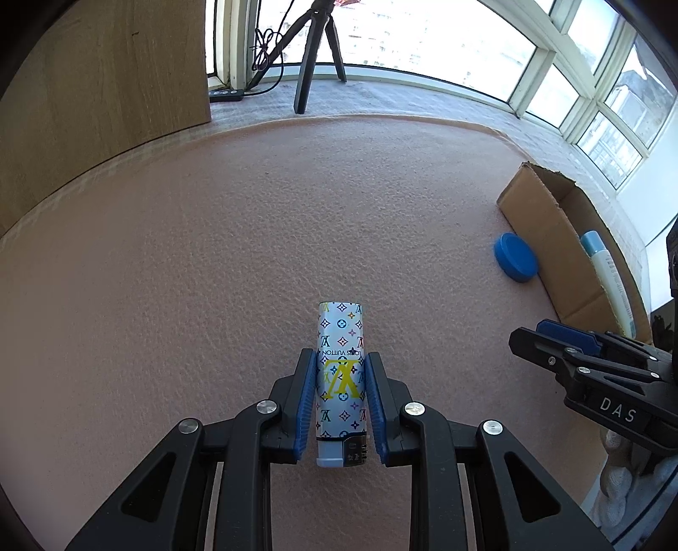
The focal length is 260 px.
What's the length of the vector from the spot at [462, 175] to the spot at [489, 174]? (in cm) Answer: 6 centimetres.
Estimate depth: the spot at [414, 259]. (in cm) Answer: 19 centimetres.
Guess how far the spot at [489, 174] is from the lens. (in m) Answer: 0.28 metres.
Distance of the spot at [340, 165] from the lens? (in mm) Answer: 225 millimetres.
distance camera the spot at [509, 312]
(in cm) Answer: 18 centimetres.
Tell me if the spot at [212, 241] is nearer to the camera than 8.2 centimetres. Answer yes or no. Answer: No.
